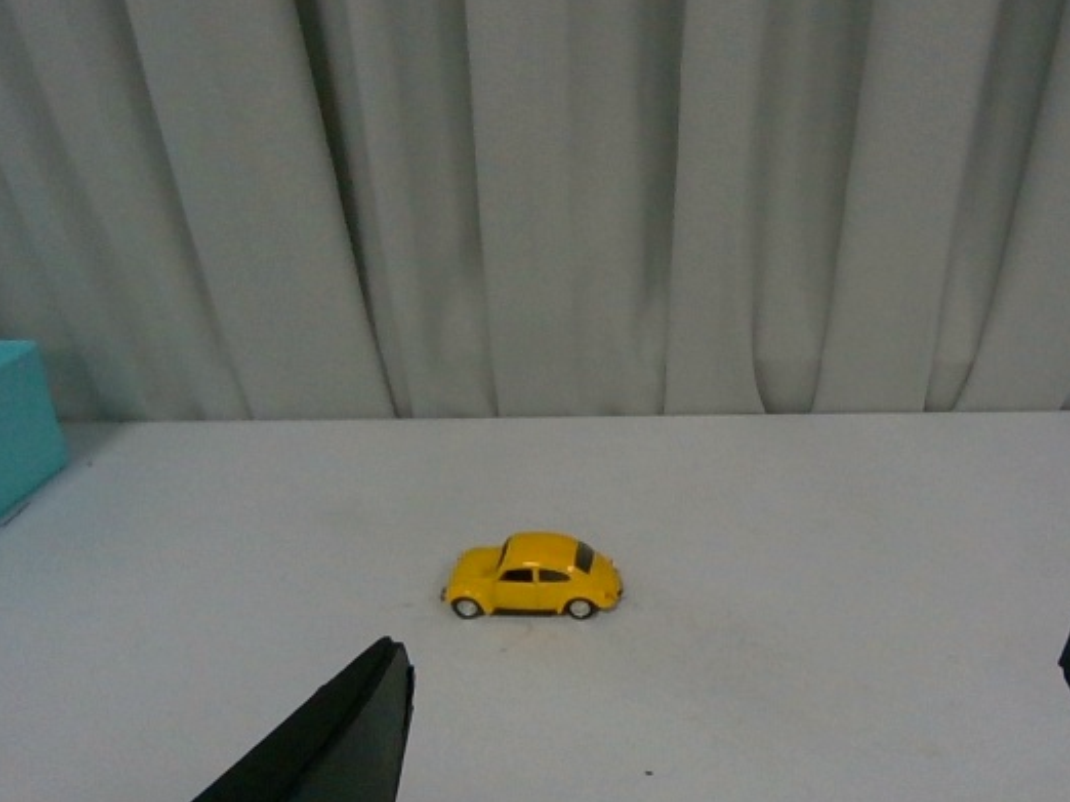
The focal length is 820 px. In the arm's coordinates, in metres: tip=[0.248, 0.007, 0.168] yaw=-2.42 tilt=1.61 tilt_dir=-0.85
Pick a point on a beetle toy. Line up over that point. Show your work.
Beetle toy: at (533, 579)
Spot straight below the gripper: below the picture
Offset right in the picture ≈ -0.071 m
Offset up in the picture ≈ 0.297 m
Picture right, in the arm's axes = (cos(yaw), sin(yaw)) = (cos(-2.42), sin(-2.42)) = (-0.751, -0.661)
Picture up, in the arm's axes = (-sin(yaw), cos(yaw)) = (0.661, -0.751)
Move = offset right × picture right + offset up × picture up = -0.071 × (-0.751, -0.661) + 0.297 × (0.661, -0.751) = (0.250, -0.176) m
Target = tip + move = (0.248, 0.007) + (0.250, -0.176) = (0.498, -0.169) m
Length of the move = √(0.250² + (-0.176)²) = 0.306 m
Already lined up (within 0.02 m)? 0.306 ≥ 0.02, so no
